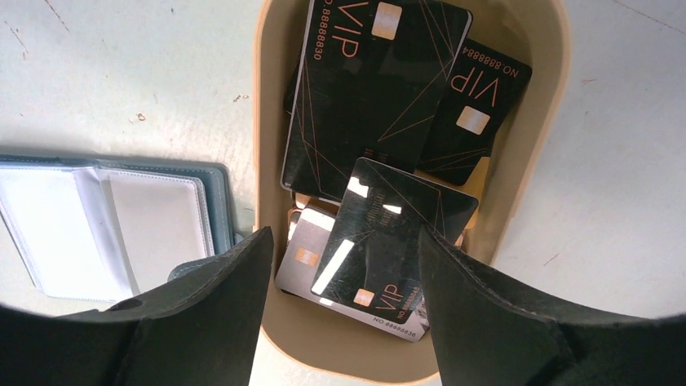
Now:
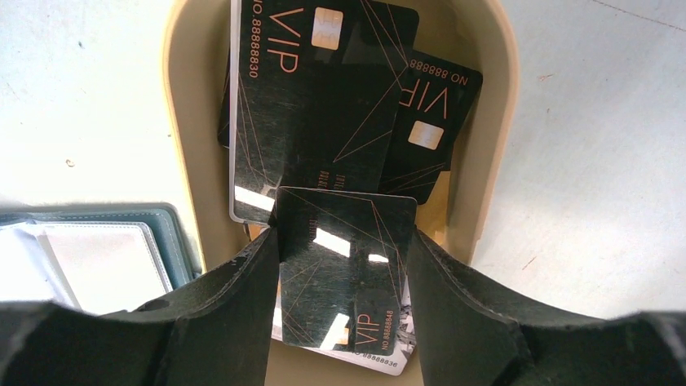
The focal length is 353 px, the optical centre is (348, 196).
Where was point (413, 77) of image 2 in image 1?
[468, 65]
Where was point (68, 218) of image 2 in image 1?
[130, 167]
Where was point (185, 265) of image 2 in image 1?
[228, 225]
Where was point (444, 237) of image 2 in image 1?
[475, 221]
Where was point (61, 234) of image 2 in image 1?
[123, 181]
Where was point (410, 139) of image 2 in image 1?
[458, 123]
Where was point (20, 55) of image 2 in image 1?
[119, 15]
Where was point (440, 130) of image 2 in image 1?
[487, 117]
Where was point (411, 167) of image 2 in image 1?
[455, 149]
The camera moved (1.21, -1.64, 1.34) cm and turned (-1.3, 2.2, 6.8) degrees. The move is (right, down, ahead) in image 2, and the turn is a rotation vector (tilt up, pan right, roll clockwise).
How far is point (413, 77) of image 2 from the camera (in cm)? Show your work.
In image 1: (468, 65)
Lens distortion: small
Without the rotation = (468, 65) rotated by (1.3, -2.2, -6.8) degrees = (437, 45)
Shift in y = 45 − 77 = -32 px
Pixels from centre = 45 − 196 = -151 px
Depth = (focal length × move down − pixels from centre × move ahead) ÷ shift = (353 × (-1.64) − (-151) × 1.34) ÷ (-32) = (-578.92 − (-202.34)) ÷ (-32) = -376.58 ÷ (-32) = 11.8 cm
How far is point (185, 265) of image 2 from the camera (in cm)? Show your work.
In image 1: (228, 225)
Lens distortion: small
Without the rotation = (228, 225) rotated by (1.3, -2.2, -6.8) degrees = (217, 232)
Shift in y = 232 − 265 = -33 px
Pixels from centre = 232 − 196 = 36 px
Depth = (focal length × move down − pixels from centre × move ahead) ÷ shift = (353 × (-1.64) − 36 × 1.34) ÷ (-33) = (-578.92 − 48.24) ÷ (-33) = -627.16 ÷ (-33) = 19.0 cm
